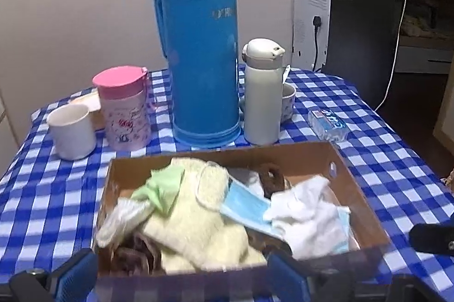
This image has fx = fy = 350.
Estimate the white cup's real width, not how big it looks in the image. Answer: 78 millimeters, roughly.
closest to cam between the white cloth @ (308, 210) and the tall blue thermos? Answer: Looks like the white cloth.
Which object, the shallow cardboard box or the white cup, has more distance to the camera? Answer: It would be the white cup.
